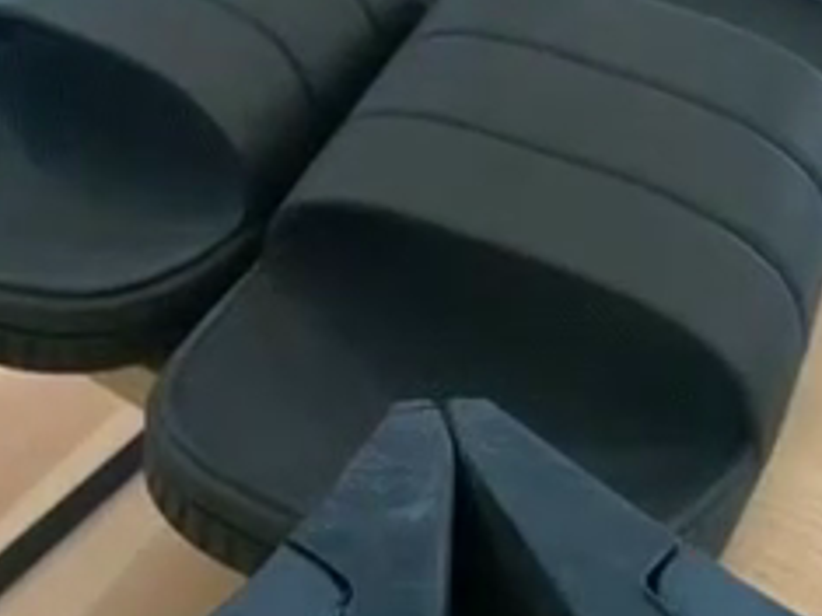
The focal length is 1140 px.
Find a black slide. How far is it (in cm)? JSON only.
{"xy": [550, 243], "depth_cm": 18.5}
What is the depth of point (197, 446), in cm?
16.1
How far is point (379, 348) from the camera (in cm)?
18.7
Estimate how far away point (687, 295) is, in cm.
18.0
